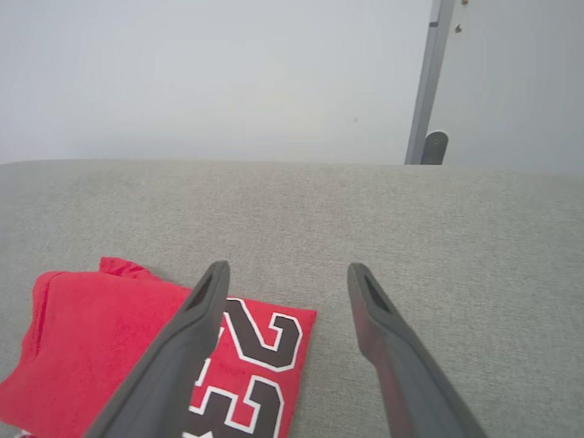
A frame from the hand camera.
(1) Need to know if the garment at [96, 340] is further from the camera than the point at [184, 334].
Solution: yes
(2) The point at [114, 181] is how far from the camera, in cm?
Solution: about 43.1 cm
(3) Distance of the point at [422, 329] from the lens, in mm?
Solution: about 237 mm
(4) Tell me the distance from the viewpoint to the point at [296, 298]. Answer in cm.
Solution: about 26.4 cm
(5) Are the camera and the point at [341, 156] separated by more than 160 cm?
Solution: no
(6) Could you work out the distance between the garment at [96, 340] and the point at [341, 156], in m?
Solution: about 0.547 m
